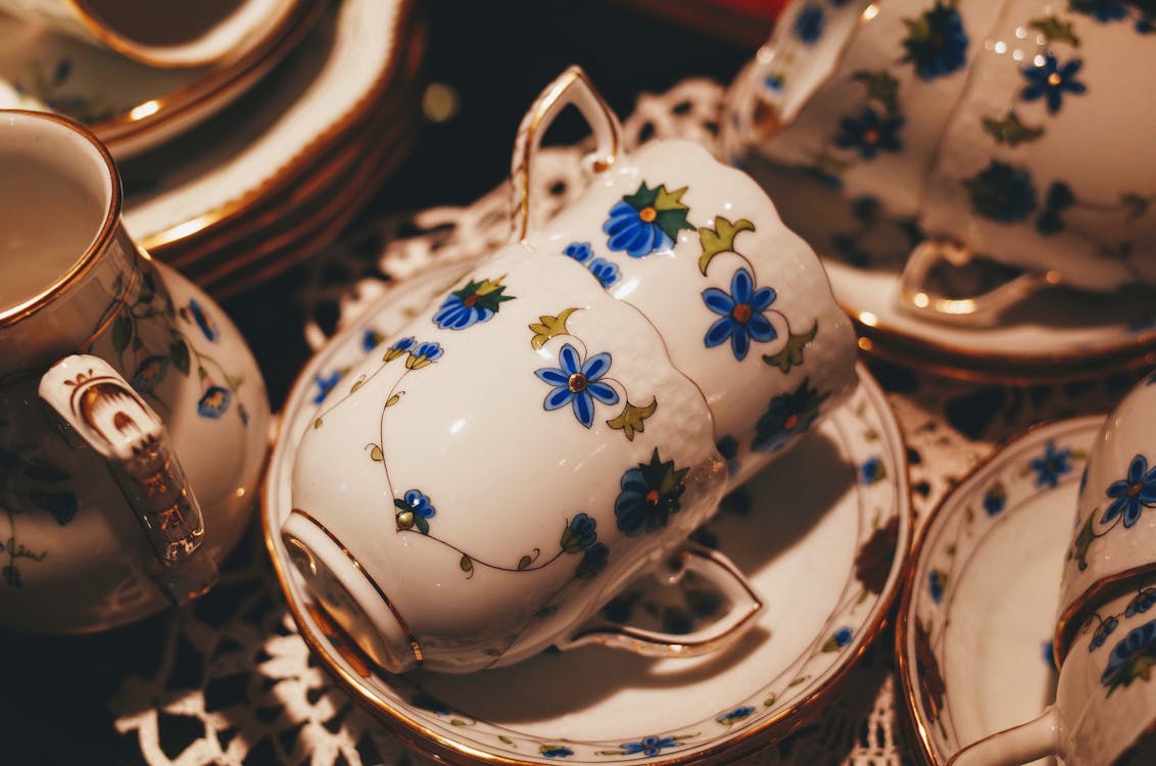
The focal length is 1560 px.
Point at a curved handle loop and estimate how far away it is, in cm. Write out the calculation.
Location: (137, 467)
Edges: (69, 355), (208, 587)
Span in the image = √((208 - 69)² + (587 - 355)²) = 270 px
Real span ≈ 5.3 cm
Distance = focal length · real span / span in the image = 1560 · 5.3 / 270 = 30.6 cm
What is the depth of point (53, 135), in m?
0.339
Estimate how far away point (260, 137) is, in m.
0.429
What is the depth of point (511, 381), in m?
0.326
